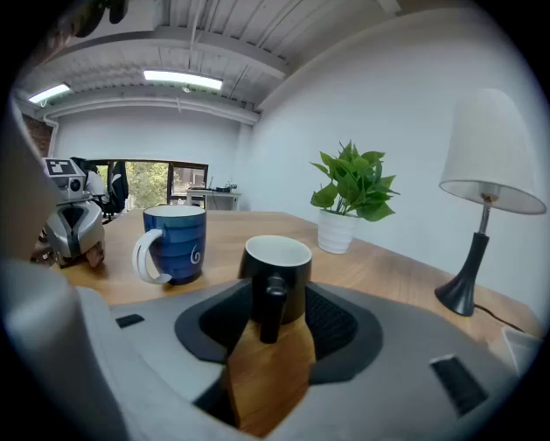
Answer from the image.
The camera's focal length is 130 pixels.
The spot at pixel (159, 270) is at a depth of 0.125 m.
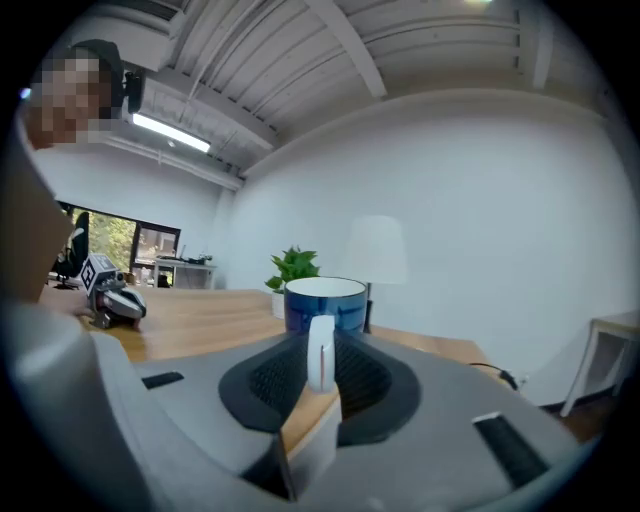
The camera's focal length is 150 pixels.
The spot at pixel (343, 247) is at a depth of 1.253 m.
